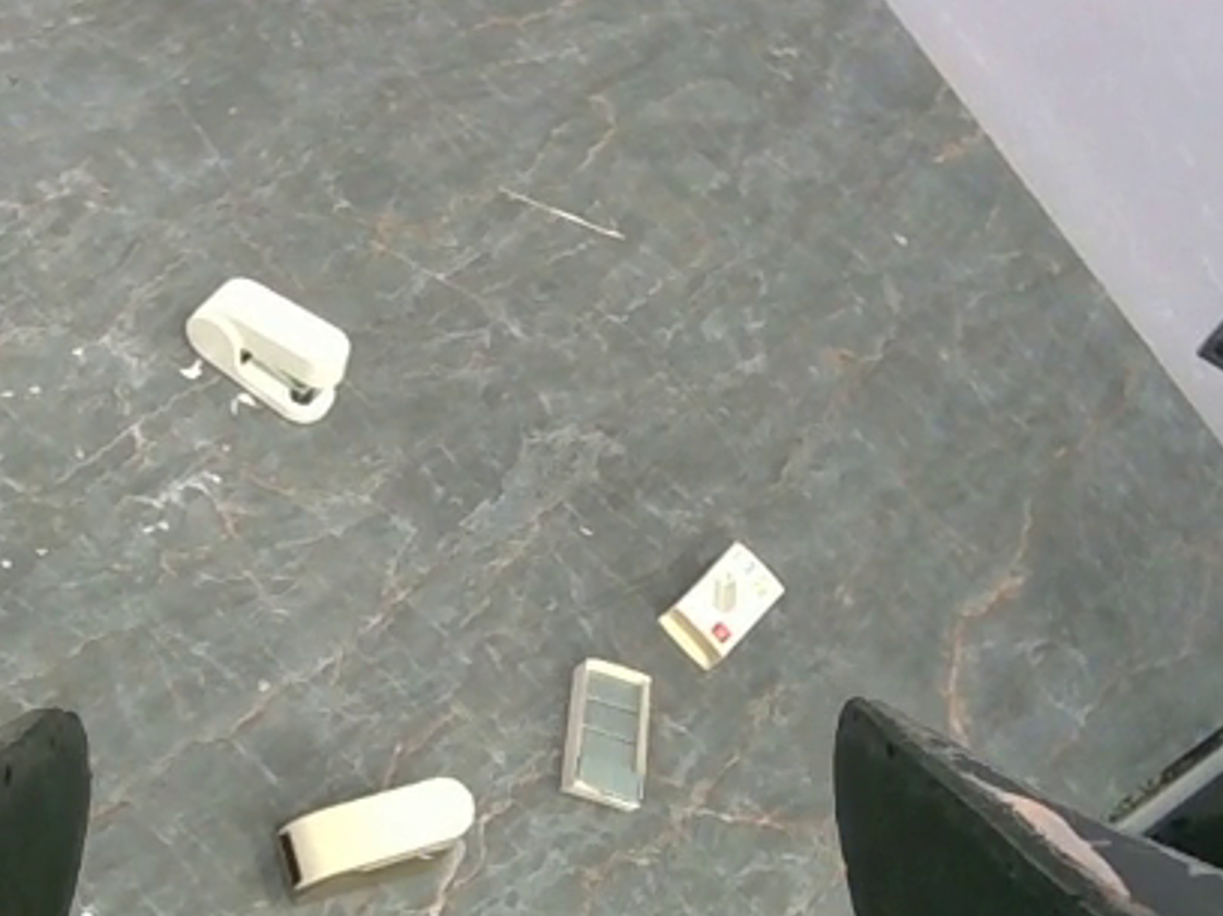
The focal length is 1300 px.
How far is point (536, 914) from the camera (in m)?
0.487
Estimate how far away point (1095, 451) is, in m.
0.746
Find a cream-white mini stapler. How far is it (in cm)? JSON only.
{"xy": [259, 334], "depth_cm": 52.2}
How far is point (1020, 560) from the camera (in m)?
0.680
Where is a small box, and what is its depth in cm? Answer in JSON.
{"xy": [737, 590], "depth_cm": 57.6}
